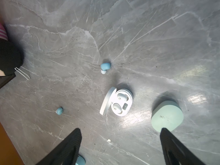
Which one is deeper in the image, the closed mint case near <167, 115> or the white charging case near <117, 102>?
The white charging case.
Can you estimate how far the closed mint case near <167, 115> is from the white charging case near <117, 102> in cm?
Close to 9.6 centimetres.
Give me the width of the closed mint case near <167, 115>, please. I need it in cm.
I'd estimate 6.0 centimetres.
